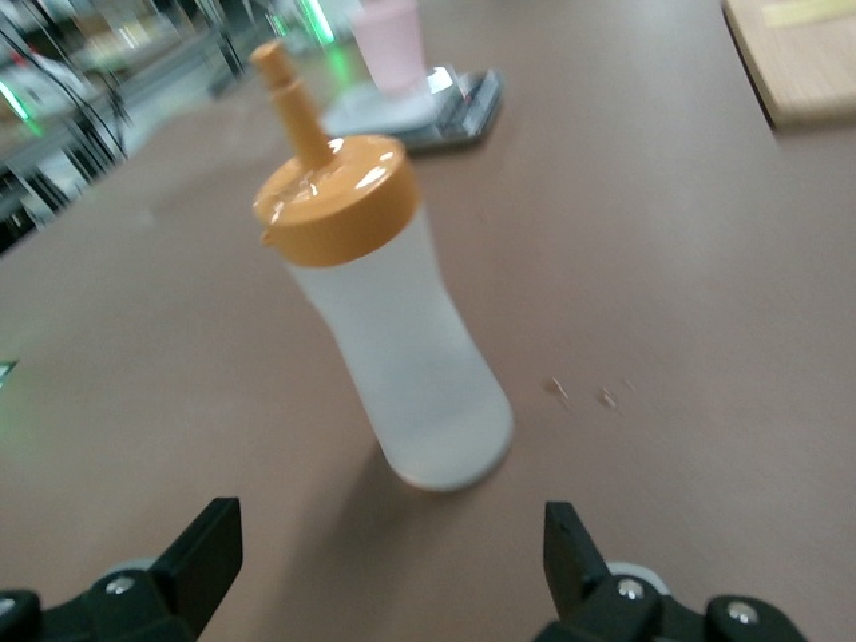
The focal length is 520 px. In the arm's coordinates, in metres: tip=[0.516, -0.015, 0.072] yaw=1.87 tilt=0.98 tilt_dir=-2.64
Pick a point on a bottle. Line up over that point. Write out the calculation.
Bottle: pixel (401, 349)
Where the gripper would land: (461, 601)
Offset right in the image: about 0.013 m (as if seen from straight overhead; perspective puts the point's pixel left of the landing spot)
Offset up in the image: about 0.035 m
Image right, in the arm's axes = (cos(yaw), sin(yaw)) = (cos(1.87), sin(1.87)) = (-0.295, 0.956)
Image up, in the arm's axes = (-sin(yaw), cos(yaw)) = (-0.956, -0.295)
Move = offset right * image right + offset up * image up = 0.013 * (-0.295, 0.956) + 0.035 * (-0.956, -0.295) = (-0.037, 0.002) m
New position = tip + move = (0.516, -0.015) + (-0.037, 0.002) = (0.479, -0.013) m
Length of the move = sqrt((-0.037)^2 + 0.002^2) = 0.037 m
Lined up before the move (within 0.02 m)? 0.037 >= 0.02, so no
